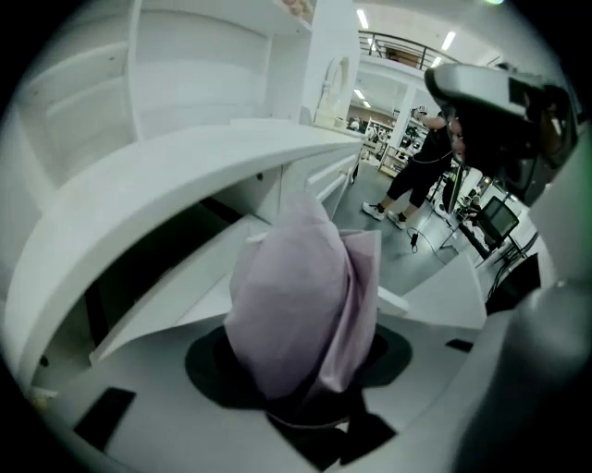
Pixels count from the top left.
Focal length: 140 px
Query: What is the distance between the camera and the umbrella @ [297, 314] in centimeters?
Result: 7.1 cm
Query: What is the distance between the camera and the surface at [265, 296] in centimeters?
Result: 7.1 cm
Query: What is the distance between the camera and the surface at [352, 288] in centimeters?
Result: 7.5 cm
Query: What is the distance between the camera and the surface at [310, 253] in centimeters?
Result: 7.4 cm
